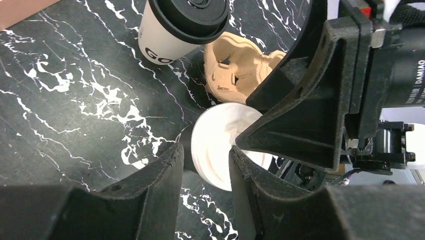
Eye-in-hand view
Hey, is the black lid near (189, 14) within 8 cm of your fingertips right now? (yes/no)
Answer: no
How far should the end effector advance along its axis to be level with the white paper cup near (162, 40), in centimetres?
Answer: 13.3 cm
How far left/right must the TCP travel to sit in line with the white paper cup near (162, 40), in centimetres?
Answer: left 4.7 cm
